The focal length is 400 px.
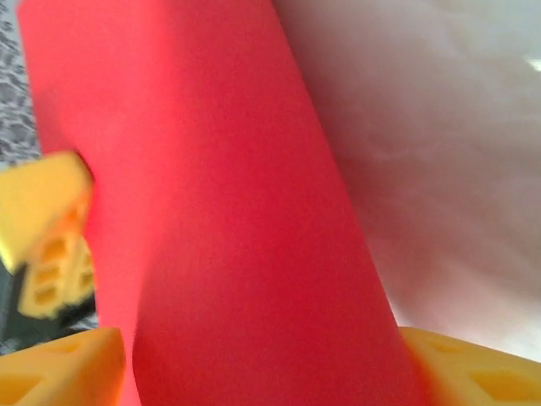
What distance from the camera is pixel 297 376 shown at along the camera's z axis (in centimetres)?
7.2

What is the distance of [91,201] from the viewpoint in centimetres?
12.0

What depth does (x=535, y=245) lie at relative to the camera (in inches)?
3.69

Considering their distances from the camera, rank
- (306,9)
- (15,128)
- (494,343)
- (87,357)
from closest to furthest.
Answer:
(87,357) < (494,343) < (306,9) < (15,128)

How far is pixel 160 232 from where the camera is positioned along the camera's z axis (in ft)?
0.281

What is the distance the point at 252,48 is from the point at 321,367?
2.85 inches

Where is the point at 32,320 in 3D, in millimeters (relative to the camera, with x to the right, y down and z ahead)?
(-76, 37, 124)

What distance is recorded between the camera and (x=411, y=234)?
121mm

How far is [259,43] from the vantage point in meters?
0.097

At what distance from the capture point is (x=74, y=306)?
0.138 metres

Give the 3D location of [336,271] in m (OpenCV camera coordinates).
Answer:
(0.013, 0.014, 0.080)

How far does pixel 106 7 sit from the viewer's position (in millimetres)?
112

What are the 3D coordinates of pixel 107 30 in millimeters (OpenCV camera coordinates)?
(-47, -50, 112)

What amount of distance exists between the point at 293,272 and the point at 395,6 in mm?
76

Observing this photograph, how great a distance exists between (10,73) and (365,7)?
24.00 inches

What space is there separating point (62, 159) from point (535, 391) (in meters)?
0.128

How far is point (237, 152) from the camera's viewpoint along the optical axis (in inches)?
3.31

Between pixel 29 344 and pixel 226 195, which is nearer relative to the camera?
pixel 226 195

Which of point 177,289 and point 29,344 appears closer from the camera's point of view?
point 177,289

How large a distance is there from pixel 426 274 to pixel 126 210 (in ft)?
0.288

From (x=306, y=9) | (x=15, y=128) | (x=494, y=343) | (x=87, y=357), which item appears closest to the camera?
(x=87, y=357)

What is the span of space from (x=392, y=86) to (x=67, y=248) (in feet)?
0.353

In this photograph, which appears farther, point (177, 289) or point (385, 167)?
point (385, 167)
